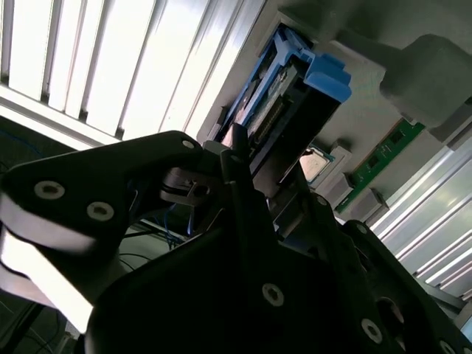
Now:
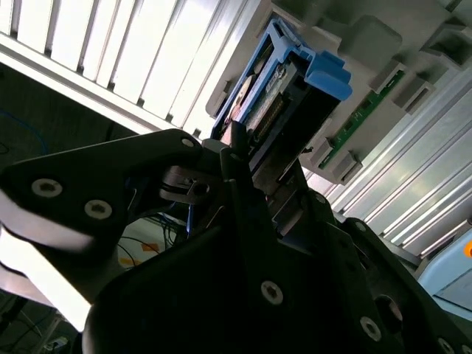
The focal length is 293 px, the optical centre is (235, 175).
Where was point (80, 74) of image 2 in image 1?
[45, 103]
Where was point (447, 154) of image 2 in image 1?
out of view
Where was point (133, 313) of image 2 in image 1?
on the gripper
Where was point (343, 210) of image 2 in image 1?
hidden
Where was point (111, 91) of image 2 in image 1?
[84, 122]
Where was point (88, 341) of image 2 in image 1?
on the gripper
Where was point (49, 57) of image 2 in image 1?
[7, 85]
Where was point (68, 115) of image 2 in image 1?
hidden
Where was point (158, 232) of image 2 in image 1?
[163, 248]
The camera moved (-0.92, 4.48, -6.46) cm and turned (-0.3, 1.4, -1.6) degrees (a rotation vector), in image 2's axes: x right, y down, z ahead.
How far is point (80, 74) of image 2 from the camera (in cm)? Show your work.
In image 1: (45, 103)
Lens distortion: small
Without the rotation = (45, 103) rotated by (0.3, -1.4, 1.6) degrees = (37, 95)
Shift in x = 37 - 80 = -43 px
Pixels from centre = 37 - 235 = -198 px
Depth = (focal length * move right - pixels from centre * move ahead) / shift = (293 * (-0.92) - (-198) * (-6.46)) / (-43) = (-269.56 - 1279.08) / (-43) = -1548.64 / (-43) = 36.0 cm
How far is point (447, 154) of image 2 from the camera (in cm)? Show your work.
In image 1: out of view, so can't triangulate
Depth: about 36.3 cm
